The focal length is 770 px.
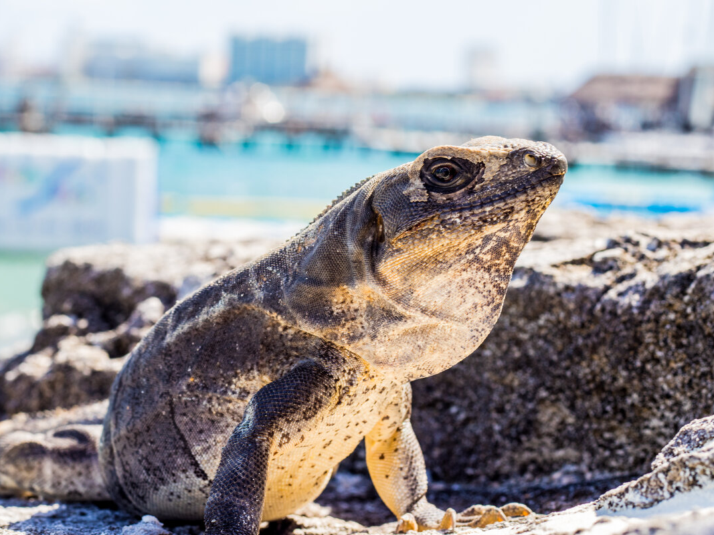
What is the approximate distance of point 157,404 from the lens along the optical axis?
9.45ft

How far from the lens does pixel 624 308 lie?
3.32 metres

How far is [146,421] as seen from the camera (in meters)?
2.92

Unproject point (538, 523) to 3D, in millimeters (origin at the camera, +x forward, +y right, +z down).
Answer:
(2202, 517, 732)

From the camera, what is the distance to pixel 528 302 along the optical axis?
12.1 ft

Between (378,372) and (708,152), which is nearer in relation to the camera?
(378,372)

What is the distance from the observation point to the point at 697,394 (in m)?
3.08

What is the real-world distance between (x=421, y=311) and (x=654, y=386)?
146 centimetres

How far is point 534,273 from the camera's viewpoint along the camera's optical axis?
3.72 metres

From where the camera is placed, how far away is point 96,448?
3.54 meters

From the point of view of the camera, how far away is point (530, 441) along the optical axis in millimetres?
3702

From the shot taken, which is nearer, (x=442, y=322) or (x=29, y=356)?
(x=442, y=322)

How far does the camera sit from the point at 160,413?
287 centimetres

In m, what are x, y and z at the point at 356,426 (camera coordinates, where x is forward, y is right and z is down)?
(2.70, 0.00, 0.56)

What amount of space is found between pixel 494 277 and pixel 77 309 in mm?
4269

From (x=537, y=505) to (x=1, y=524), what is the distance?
85.3 inches

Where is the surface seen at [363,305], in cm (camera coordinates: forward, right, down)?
(239, 2, 12)

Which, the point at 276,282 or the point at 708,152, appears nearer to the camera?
the point at 276,282

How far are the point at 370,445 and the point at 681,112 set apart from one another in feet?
194

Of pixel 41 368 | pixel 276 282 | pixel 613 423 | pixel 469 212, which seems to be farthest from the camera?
pixel 41 368

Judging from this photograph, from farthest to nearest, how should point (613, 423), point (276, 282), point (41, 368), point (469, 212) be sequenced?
point (41, 368), point (613, 423), point (276, 282), point (469, 212)

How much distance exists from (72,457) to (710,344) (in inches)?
110

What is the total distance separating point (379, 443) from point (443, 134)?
51.1m
